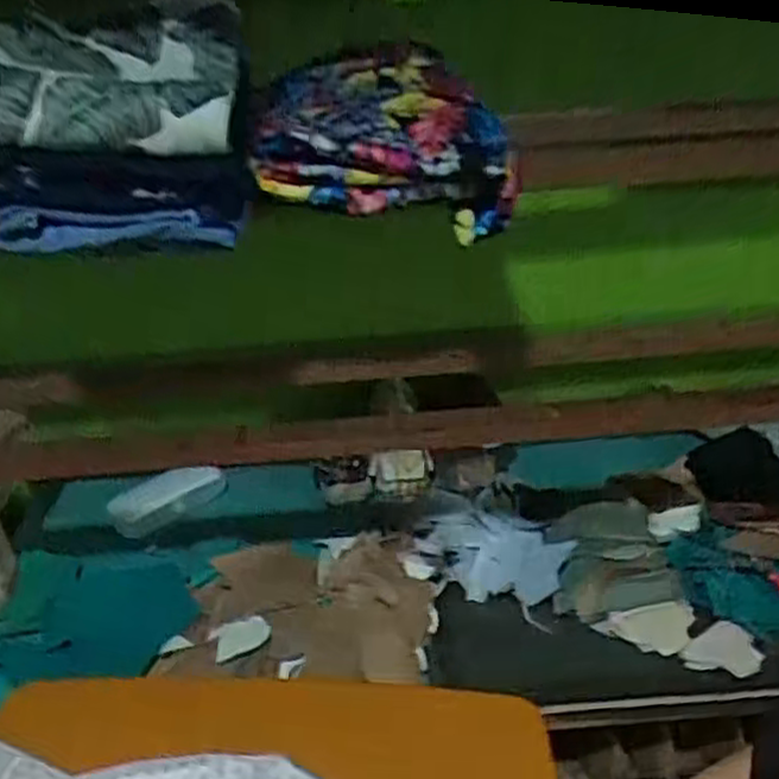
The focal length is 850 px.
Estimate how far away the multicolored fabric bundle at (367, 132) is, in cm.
63.9
